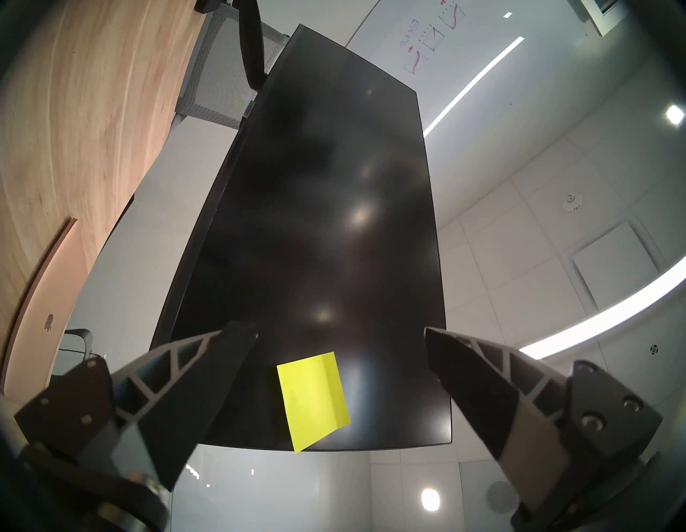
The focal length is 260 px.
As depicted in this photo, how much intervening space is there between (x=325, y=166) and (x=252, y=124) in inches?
4.66

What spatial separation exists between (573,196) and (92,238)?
102.14 inches

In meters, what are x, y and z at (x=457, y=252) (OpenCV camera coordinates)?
(1.142, -0.065, 2.454)

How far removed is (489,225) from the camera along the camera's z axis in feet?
7.38

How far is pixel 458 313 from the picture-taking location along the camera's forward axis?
2213mm

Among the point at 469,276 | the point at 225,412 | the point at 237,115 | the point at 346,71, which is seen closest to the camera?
the point at 225,412

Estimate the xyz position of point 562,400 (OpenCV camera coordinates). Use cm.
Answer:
(5.8, 3.6, 5.5)

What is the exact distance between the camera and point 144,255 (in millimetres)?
2164

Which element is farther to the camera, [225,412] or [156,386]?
[225,412]

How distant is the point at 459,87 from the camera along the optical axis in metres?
1.67

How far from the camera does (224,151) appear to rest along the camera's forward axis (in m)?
2.07

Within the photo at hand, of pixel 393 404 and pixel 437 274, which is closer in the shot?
pixel 393 404

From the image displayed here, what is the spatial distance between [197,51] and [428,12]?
54.38 inches

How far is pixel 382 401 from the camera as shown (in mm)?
286

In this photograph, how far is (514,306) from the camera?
1.82m

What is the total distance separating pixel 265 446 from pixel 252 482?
93.50 inches

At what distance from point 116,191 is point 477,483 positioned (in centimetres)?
247.6

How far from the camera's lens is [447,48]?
4.831 feet

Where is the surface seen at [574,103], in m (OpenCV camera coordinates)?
(1.846, -1.221, 1.598)

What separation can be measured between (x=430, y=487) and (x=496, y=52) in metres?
3.22

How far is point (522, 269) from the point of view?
1.87 metres

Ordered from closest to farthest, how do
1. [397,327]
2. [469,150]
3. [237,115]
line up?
1. [397,327]
2. [237,115]
3. [469,150]

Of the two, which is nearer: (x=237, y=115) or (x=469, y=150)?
(x=237, y=115)
